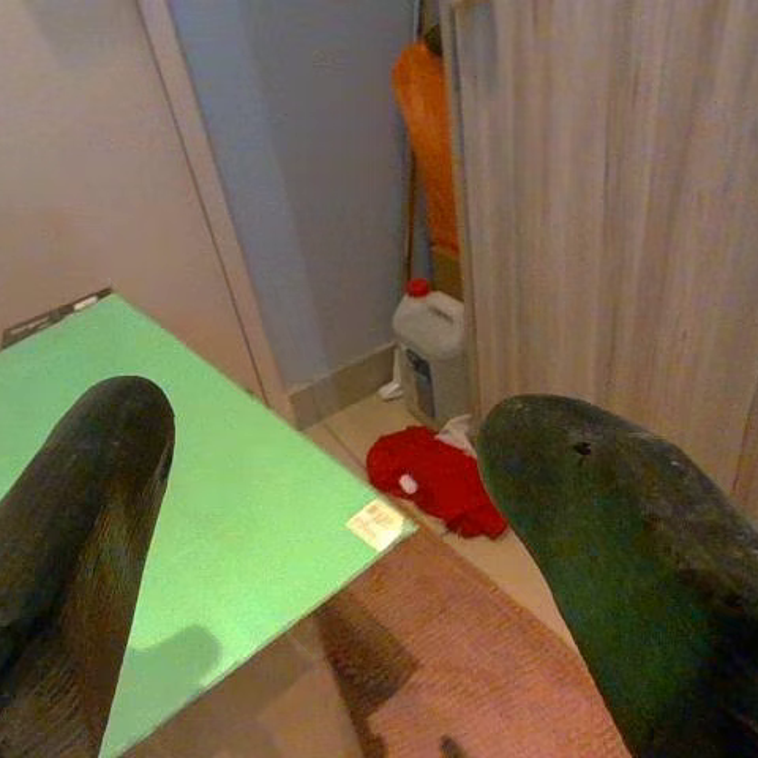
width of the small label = 0.029 m
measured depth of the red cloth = 1.079 m
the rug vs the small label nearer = the small label
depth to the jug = 1.064 m
